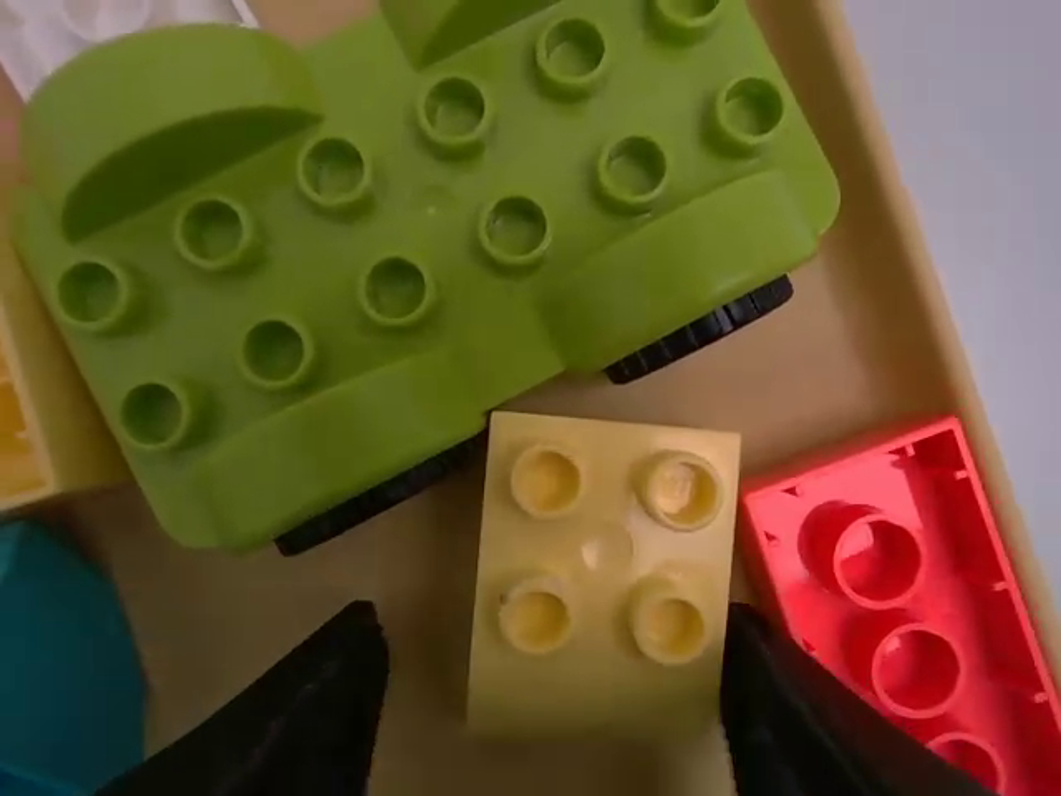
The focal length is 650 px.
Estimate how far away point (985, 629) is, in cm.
9.1
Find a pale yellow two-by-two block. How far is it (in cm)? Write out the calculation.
Location: (609, 563)
Edge pixels: (590, 730), (616, 422)
Size in the image = √((616 - 590)² + (730 - 422)²) = 309 px
Physical size ≈ 3.9 cm
Distance = focal length × physical size / size in the image = 650 × 3.9 / 309 = 8.2 cm
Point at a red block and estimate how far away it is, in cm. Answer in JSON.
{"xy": [912, 599], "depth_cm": 9.0}
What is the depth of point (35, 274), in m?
0.078
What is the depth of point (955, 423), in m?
0.088
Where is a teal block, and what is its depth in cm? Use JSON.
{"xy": [57, 665], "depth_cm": 8.5}
